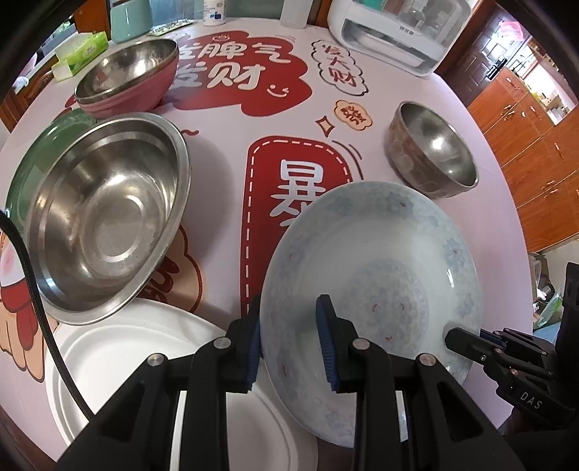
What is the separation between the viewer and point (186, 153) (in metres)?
0.11

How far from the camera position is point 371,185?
0.452 feet

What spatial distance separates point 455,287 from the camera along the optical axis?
0.467 feet

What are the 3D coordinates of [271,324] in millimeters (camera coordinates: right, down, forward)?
(-8, 38, 105)

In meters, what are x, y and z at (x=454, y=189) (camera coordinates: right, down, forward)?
(0.152, -0.051, 0.157)

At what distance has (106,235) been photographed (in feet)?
0.44

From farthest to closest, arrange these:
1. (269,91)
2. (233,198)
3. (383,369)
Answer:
1. (269,91)
2. (233,198)
3. (383,369)

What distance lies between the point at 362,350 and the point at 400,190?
119 millimetres

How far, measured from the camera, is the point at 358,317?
131mm

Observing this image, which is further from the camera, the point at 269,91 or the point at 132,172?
the point at 269,91

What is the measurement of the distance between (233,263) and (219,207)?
4.4cm

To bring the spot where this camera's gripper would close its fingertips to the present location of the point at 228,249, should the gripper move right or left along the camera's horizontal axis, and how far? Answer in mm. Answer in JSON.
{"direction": "left", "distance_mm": 41}

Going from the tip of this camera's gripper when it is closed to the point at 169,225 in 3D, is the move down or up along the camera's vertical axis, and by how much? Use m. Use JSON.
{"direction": "up", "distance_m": 0.045}

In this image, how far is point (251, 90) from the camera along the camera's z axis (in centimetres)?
20.9

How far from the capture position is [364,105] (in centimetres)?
23.7

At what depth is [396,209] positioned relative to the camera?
0.15 metres

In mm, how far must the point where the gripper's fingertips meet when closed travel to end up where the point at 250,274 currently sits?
35

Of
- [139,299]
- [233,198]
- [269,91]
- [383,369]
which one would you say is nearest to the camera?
[383,369]

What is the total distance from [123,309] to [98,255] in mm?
61

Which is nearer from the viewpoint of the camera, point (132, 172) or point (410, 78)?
point (132, 172)

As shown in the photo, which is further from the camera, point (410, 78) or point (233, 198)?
point (410, 78)

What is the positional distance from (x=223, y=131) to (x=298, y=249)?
0.14 m

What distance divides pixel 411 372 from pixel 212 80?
1.047 feet

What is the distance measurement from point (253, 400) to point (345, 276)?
9.9cm

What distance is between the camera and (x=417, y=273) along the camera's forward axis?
0.15 meters

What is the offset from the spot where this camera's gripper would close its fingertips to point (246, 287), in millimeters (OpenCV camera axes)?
(-28, -6, 16)

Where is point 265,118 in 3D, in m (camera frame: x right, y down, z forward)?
(-0.023, -0.127, 0.196)
